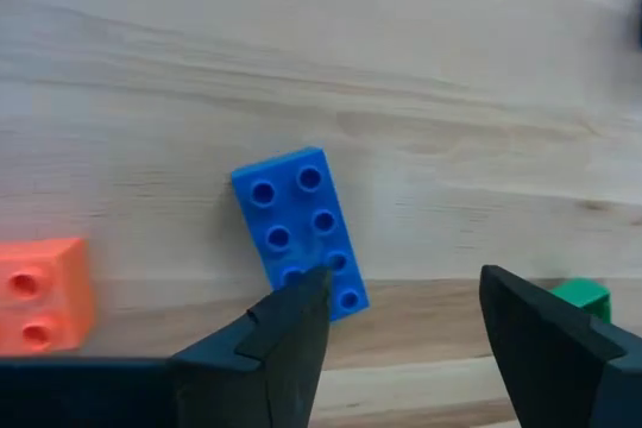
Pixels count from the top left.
Calling sorted(objects, key=lambda o: o.y) on pixel coordinates with y pointing down, which is first, the green block located at (581,291) or the blue block located at (283,186)? Answer: The blue block
Suppose a gust pushed the green block located at (581,291) rightward in the camera's view. Would that bring it nearer to the orange block located at (45,314) side to side? Answer: No
Which of the blue block located at (283,186) or the green block located at (581,291) does not have the other one to its right, from the camera's view? Answer: The green block
To stop the blue block located at (283,186) from being pushed sideways into the orange block located at (45,314), which side of the blue block located at (283,186) should a stopper go on, left or right, as the camera sees it? Answer: Left
